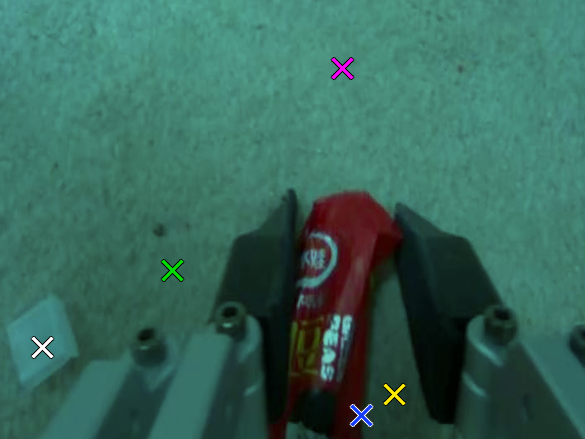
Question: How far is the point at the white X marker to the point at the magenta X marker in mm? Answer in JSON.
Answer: {"value_mm": 116}

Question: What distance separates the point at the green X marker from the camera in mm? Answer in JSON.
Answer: {"value_mm": 125}

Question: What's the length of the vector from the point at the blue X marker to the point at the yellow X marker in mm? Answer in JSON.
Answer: {"value_mm": 11}

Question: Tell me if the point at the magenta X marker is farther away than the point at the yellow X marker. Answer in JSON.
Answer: {"value": true}

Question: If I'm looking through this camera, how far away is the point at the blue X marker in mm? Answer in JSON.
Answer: {"value_mm": 110}

